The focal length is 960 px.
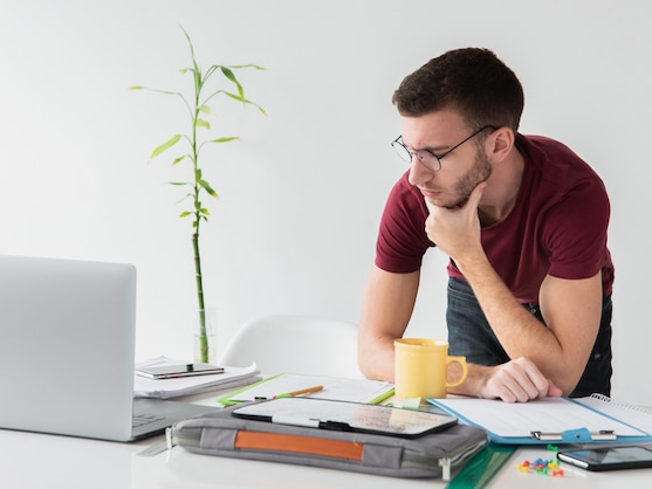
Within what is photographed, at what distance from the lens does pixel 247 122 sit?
365cm

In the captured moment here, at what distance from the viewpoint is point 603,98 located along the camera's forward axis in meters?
3.14

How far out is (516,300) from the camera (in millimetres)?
2103

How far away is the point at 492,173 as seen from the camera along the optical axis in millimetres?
2115

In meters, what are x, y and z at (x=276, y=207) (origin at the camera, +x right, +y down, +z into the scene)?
(-0.19, -0.14, 3.63)

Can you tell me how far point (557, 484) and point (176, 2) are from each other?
2915 mm

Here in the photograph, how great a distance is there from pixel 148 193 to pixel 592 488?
113 inches

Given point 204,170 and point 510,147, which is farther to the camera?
point 204,170

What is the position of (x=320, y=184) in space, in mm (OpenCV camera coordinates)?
(-22, -224, 3557)

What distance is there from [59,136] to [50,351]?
8.88 ft

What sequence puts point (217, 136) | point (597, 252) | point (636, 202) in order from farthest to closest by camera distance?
point (217, 136) → point (636, 202) → point (597, 252)

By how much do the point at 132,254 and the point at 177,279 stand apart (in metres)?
0.22

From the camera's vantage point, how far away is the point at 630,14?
3070 mm

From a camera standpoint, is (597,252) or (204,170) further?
(204,170)

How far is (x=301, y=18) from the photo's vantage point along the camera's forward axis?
353cm

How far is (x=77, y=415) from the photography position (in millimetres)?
1439

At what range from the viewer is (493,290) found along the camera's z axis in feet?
6.67

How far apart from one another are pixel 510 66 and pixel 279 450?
2.24 meters

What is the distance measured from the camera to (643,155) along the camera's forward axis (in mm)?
3100

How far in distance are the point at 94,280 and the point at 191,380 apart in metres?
0.47

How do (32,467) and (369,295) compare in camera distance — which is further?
(369,295)

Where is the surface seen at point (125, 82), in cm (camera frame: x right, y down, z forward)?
(-80, -65, 385)

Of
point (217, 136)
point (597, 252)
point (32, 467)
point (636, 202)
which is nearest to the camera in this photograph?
point (32, 467)
